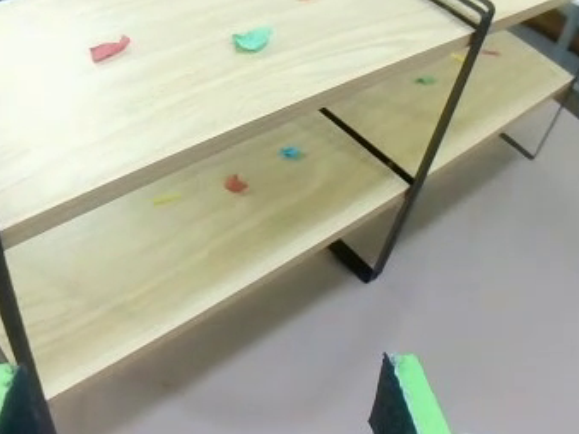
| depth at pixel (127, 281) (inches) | 19 |
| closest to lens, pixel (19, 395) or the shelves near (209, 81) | pixel (19, 395) |
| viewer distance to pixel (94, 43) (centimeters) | 37 |
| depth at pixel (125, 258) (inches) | 19 |
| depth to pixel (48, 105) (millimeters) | 324 |
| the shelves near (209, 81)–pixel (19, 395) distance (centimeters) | 27 |
